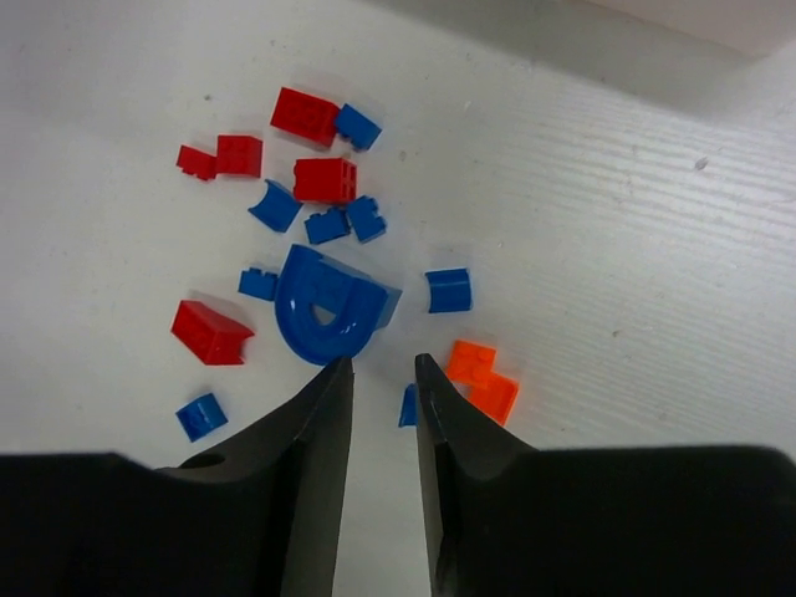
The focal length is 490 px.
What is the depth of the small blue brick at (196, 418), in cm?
21.5
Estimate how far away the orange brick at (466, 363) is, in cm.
17.9
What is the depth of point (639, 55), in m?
0.167
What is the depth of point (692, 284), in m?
0.168
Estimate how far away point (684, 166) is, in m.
0.165
